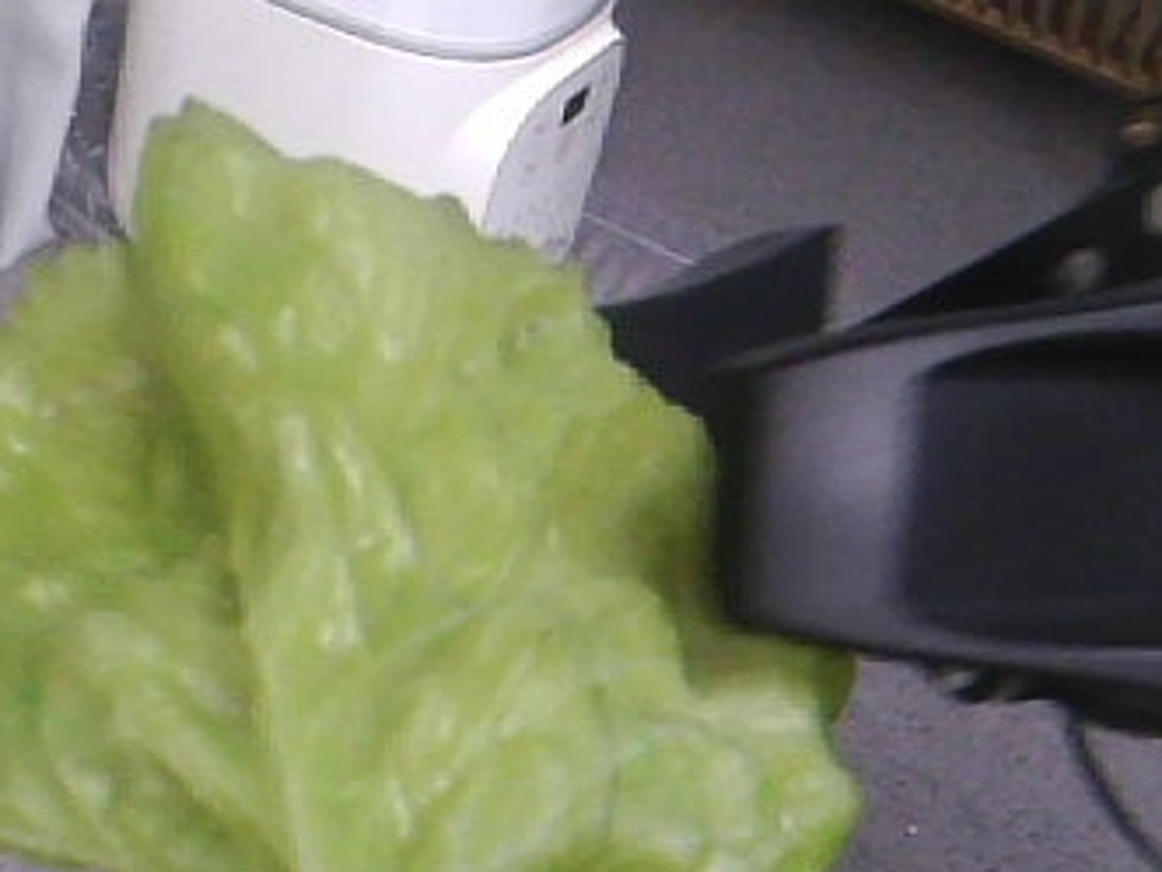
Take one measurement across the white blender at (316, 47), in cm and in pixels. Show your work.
True size ≈ 23.1 cm
Endpoints: (127, 32), (619, 72)
Apparent size = √((619 − 127)² + (72 − 32)²) = 494 px
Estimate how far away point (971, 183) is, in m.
1.13
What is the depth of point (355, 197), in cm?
13.4
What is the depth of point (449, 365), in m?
0.13
